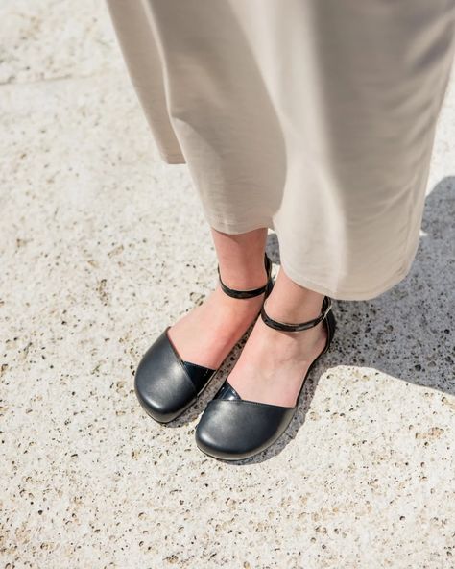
How far back from the lens is the black sandal at [179, 374]? Round it.
Answer:
Approximately 95 cm.
